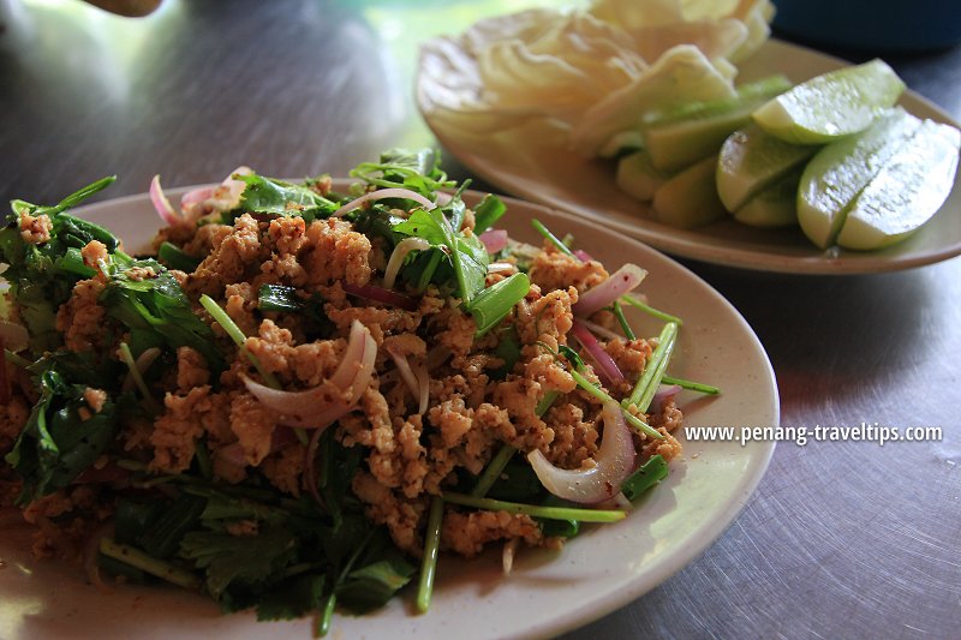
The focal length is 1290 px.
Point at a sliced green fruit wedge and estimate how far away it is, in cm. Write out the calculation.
Location: (831, 103)
Endpoints: (763, 127), (901, 81)
Span in pixels = √((901 − 763)² + (127 − 81)²) = 145 px
Physical span ≈ 6.5 cm
Depth = focal length × physical span ÷ span in pixels = 1290 × 6.5 ÷ 145 = 57.8 cm
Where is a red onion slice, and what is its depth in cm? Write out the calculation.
Location: (326, 392)
Endpoints: (280, 414), (376, 356)
Span in pixels = √((376 − 280)² + (414 − 356)²) = 112 px
Physical span ≈ 3.1 cm
Depth = focal length × physical span ÷ span in pixels = 1290 × 3.1 ÷ 112 = 35.7 cm
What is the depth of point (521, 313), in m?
0.393
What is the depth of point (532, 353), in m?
0.389
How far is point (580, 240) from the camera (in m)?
0.489
